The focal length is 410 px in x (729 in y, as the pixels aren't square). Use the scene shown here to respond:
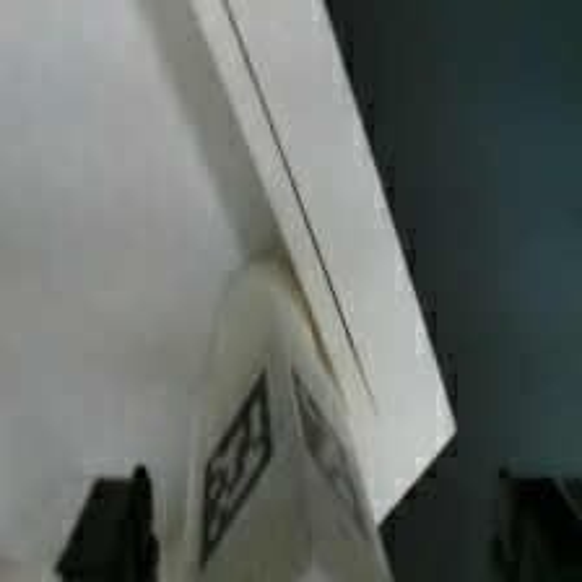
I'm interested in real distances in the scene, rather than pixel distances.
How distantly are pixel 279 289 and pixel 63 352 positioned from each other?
74 millimetres

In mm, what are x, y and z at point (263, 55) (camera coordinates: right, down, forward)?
(-8, -32, 103)

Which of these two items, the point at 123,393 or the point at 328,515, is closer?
the point at 328,515

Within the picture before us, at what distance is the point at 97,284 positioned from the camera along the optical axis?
13.3cm

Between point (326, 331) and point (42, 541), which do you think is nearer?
point (326, 331)

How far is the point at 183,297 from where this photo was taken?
138 mm

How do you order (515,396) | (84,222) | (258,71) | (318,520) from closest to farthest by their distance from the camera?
(318,520)
(258,71)
(84,222)
(515,396)

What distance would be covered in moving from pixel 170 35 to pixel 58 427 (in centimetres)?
8.4

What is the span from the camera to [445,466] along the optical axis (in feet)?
0.56

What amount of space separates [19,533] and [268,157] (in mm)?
121

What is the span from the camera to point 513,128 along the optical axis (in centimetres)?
14.8

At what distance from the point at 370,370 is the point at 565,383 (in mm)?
103

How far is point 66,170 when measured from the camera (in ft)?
0.41

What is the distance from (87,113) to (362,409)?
97mm

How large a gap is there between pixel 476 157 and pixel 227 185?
0.291 feet

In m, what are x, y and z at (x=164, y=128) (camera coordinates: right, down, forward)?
(-0.040, -0.027, 0.127)

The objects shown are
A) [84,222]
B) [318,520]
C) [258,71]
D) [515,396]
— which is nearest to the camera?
[318,520]

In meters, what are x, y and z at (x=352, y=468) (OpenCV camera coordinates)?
(0.014, 0.025, 0.098)

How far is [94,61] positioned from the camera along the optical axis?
0.396 feet

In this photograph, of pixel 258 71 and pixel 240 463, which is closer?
pixel 240 463

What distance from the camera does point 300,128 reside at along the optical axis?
4.23 inches

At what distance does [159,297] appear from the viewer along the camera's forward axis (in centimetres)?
13.7

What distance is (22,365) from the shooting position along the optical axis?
13.4 cm
